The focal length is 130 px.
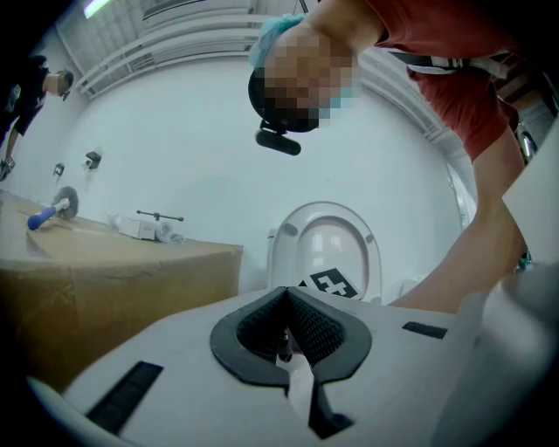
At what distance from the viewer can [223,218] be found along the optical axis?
53.0cm

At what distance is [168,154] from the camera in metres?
0.499

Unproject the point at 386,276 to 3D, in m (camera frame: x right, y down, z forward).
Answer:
(0.627, 0.314, 0.631)

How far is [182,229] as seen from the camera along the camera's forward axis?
18.79 inches

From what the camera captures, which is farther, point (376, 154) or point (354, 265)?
point (376, 154)

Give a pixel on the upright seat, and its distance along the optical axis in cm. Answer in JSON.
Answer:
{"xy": [323, 248], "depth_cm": 36.4}

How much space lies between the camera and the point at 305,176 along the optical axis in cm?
64.7

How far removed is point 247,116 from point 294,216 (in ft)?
2.430

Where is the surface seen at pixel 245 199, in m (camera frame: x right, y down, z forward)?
(-0.156, -0.107, 0.564)

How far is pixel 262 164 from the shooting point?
61.2 cm

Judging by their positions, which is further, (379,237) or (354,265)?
(379,237)

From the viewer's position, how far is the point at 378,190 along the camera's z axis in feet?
2.435

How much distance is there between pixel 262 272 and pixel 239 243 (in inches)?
6.12

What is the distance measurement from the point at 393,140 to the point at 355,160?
0.794m

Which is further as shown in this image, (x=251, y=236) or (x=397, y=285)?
(x=397, y=285)

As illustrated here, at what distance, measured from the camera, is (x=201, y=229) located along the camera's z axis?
0.502 meters

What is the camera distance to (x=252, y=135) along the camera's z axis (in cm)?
63.2

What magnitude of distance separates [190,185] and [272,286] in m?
0.547
